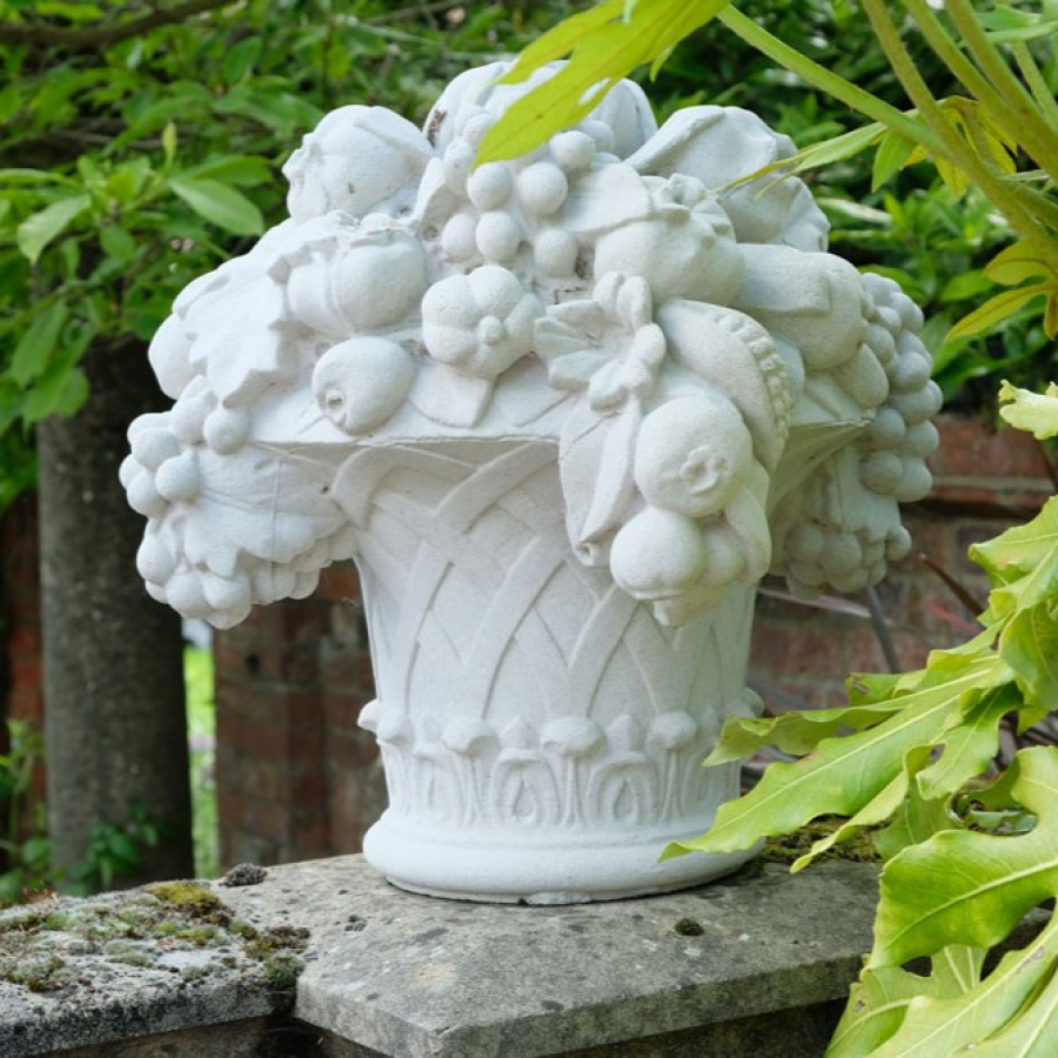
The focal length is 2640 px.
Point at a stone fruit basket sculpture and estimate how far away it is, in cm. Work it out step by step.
Pixel: (538, 460)
Endpoints: (533, 901), (544, 72)
Size in pixels = sqrt((544 - 533)^2 + (901 - 72)^2) = 829 px
Real size: about 46.0 cm
Distance from the camera = focal length * real size / size in pixels = 2640 * 46.0 / 829 = 146.5 cm
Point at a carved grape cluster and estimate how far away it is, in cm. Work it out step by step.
Pixel: (215, 523)
Endpoints: (147, 415), (276, 598)
Size in pixels = sqrt((276 - 147)^2 + (598 - 415)^2) = 224 px
Real size: about 12.5 cm
Distance from the camera = focal length * real size / size in pixels = 2640 * 12.5 / 224 = 147.3 cm
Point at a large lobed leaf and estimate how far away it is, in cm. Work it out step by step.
Pixel: (849, 763)
Endpoints: (663, 857), (1006, 667)
Size in pixels = sqrt((1006 - 663)^2 + (857 - 667)^2) = 392 px
Real size: about 19.8 cm
Distance from the camera = focal length * real size / size in pixels = 2640 * 19.8 / 392 = 133.3 cm
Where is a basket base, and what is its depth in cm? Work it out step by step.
Pixel: (540, 865)
Endpoints: (367, 858), (741, 865)
Size in pixels = sqrt((741 - 367)^2 + (865 - 858)^2) = 374 px
Real size: about 21.2 cm
Distance from the camera = focal length * real size / size in pixels = 2640 * 21.2 / 374 = 149.6 cm
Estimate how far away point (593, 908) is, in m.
1.483
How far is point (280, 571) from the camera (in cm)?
148.5
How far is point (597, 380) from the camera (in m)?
1.361
